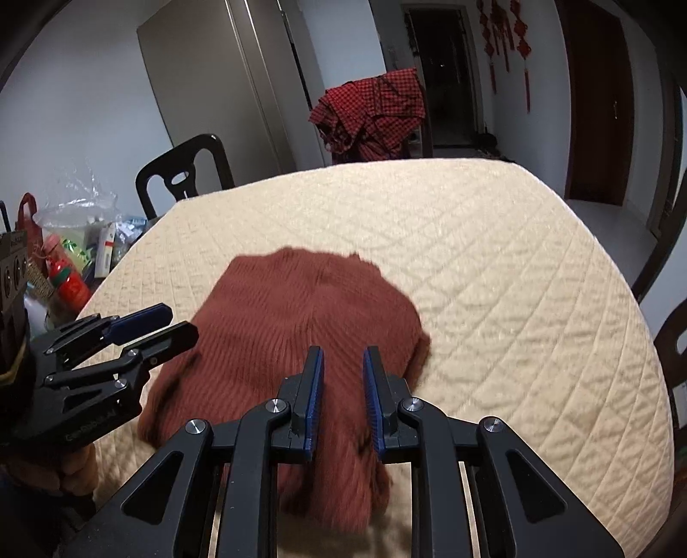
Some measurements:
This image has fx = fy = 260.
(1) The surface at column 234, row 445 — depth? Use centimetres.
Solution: 6.1 cm
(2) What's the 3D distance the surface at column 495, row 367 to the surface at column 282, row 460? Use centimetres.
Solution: 14.3 cm
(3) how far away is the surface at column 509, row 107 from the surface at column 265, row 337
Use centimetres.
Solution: 282.1 cm
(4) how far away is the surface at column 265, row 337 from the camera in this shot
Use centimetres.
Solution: 15.9 cm
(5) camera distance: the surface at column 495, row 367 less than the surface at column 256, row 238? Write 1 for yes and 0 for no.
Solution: 1
